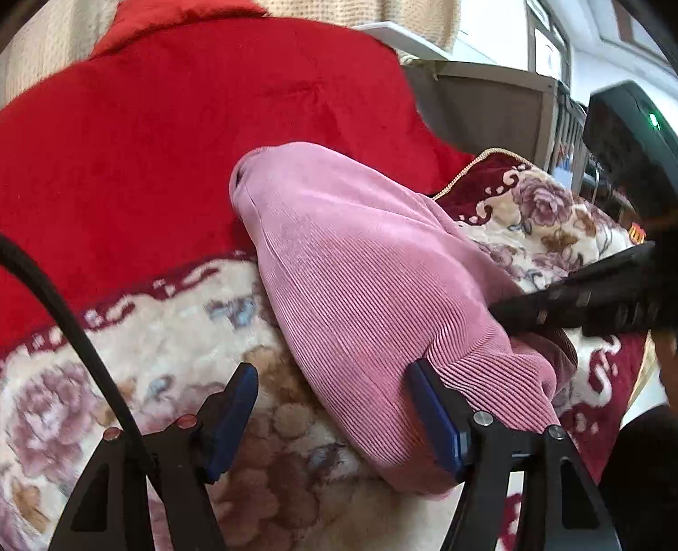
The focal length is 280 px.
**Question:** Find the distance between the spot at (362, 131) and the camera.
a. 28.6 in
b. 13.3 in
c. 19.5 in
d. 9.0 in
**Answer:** c. 19.5 in

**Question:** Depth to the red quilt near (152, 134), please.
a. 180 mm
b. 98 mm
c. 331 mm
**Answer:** c. 331 mm

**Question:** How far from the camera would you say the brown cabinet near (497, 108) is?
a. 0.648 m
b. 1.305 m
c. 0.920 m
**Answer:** a. 0.648 m

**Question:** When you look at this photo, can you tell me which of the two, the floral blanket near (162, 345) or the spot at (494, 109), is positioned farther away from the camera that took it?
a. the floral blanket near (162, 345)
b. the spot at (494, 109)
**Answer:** b. the spot at (494, 109)

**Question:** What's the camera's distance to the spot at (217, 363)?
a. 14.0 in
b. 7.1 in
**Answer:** b. 7.1 in

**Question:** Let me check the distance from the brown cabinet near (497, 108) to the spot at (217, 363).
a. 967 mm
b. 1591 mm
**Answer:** a. 967 mm

